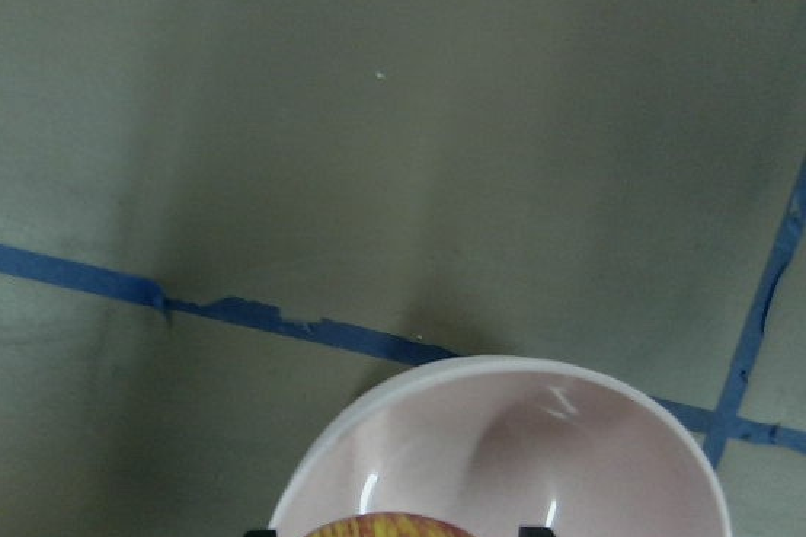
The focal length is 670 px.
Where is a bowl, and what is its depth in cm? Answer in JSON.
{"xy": [491, 444], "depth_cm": 26.9}
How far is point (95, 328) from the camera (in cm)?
24.9
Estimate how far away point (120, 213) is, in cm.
24.2
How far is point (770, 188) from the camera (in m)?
0.26
